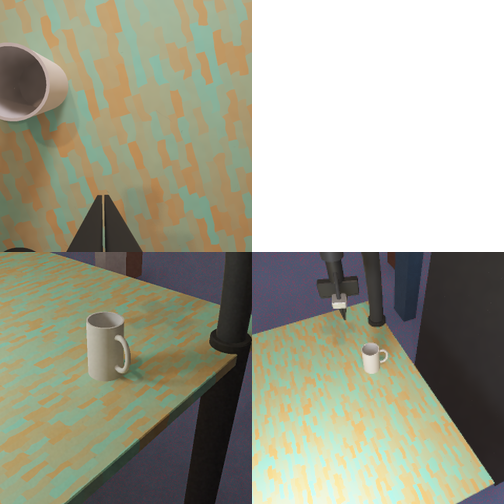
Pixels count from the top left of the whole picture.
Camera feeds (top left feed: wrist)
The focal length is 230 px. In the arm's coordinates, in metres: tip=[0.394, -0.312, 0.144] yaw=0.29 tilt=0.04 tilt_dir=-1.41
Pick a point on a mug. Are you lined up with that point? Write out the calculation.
Mug: pixel (15, 82)
Where the gripper would land: (102, 131)
Offset right in the picture ~ -0.112 m
Offset up in the picture ~ 0.069 m
Picture right, in the arm's axes = (cos(yaw), sin(yaw)) = (cos(0.29), sin(0.29)) = (0.958, 0.286)
Picture up, in the arm's axes = (-sin(yaw), cos(yaw)) = (-0.286, 0.958)
Move = offset right * picture right + offset up * picture up = -0.112 * (0.958, 0.286) + 0.069 * (-0.286, 0.958) = (-0.127, 0.034) m
New position = tip + move = (0.394, -0.312) + (-0.127, 0.034) = (0.267, -0.278) m
Length of the move = sqrt((-0.127)**2 + 0.034**2) = 0.131 m
Lined up (within 0.02 m)? 0.131 >= 0.02, so no
